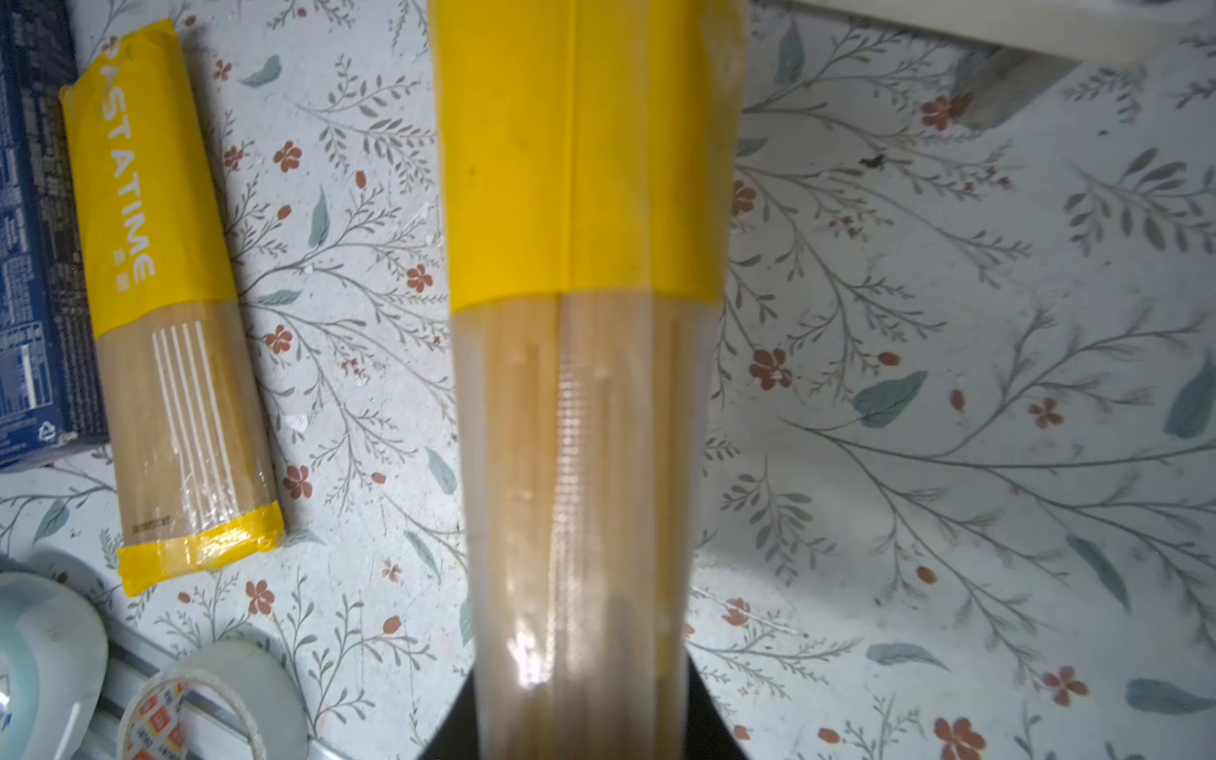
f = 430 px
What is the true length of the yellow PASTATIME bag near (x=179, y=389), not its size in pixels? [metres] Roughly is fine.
around 0.26 m
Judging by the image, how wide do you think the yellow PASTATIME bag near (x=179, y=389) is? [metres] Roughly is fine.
around 0.08 m
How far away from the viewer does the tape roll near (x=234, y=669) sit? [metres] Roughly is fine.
around 0.22 m
